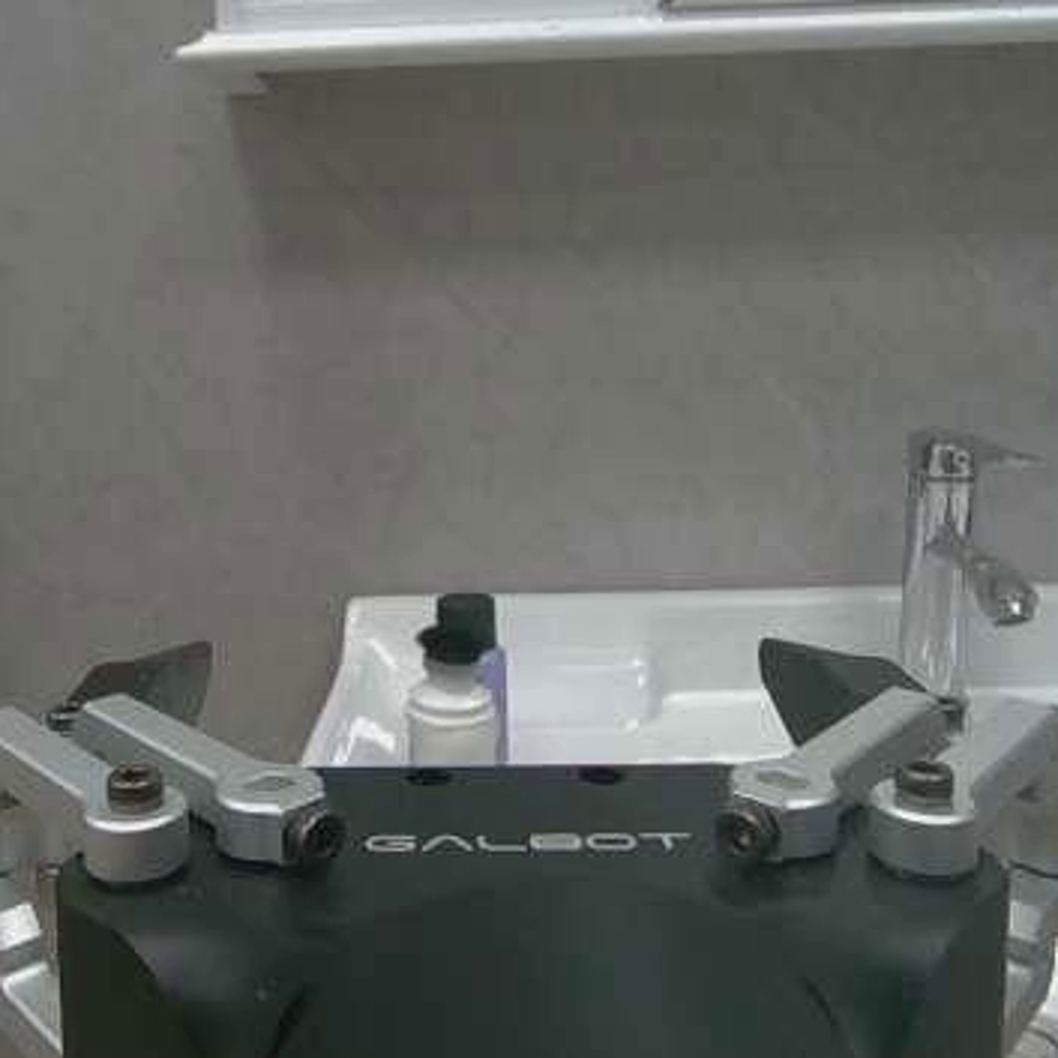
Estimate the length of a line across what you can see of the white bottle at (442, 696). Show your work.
Physical size ~ 3.7 cm
Edge pixels: (409, 696), (493, 696)
Apparent size = 493 - 409 = 84 px
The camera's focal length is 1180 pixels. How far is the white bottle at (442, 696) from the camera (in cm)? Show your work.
Distance from the camera = focal length * physical size / apparent size = 1180 * 3.7 / 84 = 52.0 cm
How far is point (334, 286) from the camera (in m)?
0.847
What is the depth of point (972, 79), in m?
0.802
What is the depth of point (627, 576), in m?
0.859
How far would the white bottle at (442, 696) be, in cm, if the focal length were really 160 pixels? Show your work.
Distance from the camera = focal length * physical size / apparent size = 160 * 3.7 / 84 = 7.0 cm
